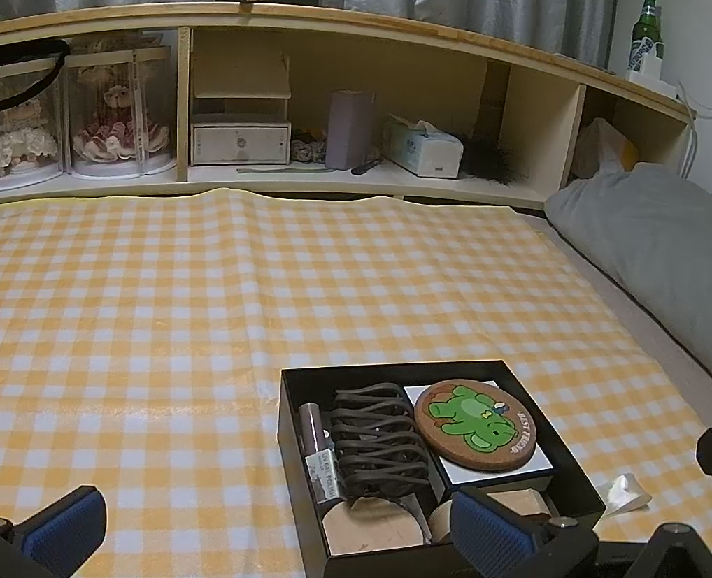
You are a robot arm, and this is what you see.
> how far away is the cluttered wooden shelf at pixel (209, 140) from the camera in this shot
Report lengths in mm.
The cluttered wooden shelf at pixel (209, 140) has a depth from the camera of 851 mm.
> Please report the distance between the lens and the white ribbon scrap at pixel (626, 491). Report lengths in mm.
The white ribbon scrap at pixel (626, 491) lies at roughly 397 mm from the camera.
> I want to know how far the yellow checked cloth at pixel (83, 349) is from the green animal at pixel (474, 425). Report lengths in mm.
A straight line from the yellow checked cloth at pixel (83, 349) to the green animal at pixel (474, 425) would be 364 mm long.
> Looking at this photo, what's the depth of the yellow checked cloth at pixel (83, 349)? Report lengths in mm.
The estimated depth of the yellow checked cloth at pixel (83, 349) from the camera is 456 mm.
> How far back from the lens is the spot at pixel (412, 323)? Report lengths in mm.
The distance between the lens and the spot at pixel (412, 323) is 593 mm.
> If I'm looking through this camera, how far away is the slim tube at pixel (322, 454)? Report lengths in mm.
The image puts the slim tube at pixel (322, 454) at a depth of 358 mm.
